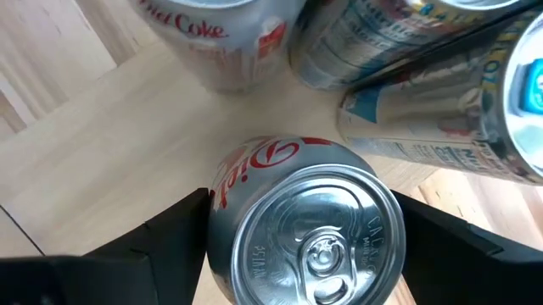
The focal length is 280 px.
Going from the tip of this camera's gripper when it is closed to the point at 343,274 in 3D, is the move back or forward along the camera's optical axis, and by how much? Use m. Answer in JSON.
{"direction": "back", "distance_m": 0.033}

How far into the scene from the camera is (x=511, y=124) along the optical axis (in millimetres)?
72

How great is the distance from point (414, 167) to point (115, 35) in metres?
0.264

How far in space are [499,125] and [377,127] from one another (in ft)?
0.215

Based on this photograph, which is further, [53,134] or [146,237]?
[53,134]

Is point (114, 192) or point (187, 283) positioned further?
point (114, 192)

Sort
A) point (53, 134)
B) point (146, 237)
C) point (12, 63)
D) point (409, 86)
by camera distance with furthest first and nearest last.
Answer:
1. point (12, 63)
2. point (53, 134)
3. point (409, 86)
4. point (146, 237)

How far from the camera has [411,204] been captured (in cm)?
8.8

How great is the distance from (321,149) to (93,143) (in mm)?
177

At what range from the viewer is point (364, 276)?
77 millimetres

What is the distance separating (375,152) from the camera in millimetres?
167

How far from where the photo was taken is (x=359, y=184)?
75mm

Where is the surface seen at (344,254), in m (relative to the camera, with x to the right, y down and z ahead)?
(0.019, 0.028, 0.075)

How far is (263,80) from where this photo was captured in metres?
0.195

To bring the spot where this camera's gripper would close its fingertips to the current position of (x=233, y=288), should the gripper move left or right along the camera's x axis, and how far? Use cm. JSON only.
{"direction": "left", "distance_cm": 2.1}

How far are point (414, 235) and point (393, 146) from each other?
5.9cm

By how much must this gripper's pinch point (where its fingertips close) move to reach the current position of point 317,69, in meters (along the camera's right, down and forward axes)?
(0.012, -0.065, 0.044)

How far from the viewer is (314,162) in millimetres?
71

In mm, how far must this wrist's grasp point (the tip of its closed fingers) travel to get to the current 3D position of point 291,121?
99

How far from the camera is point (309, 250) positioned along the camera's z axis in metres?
0.073

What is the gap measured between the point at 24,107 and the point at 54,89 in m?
0.028

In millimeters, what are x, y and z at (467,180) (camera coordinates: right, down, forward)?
(186, 27, 266)

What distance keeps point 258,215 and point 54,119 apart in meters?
0.189

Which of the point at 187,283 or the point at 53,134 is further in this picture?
the point at 53,134

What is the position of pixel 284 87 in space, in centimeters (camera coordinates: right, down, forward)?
(0.6, -4.7, 19.7)

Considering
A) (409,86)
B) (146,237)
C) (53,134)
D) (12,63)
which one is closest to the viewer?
(146,237)

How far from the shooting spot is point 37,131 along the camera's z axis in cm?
18.3
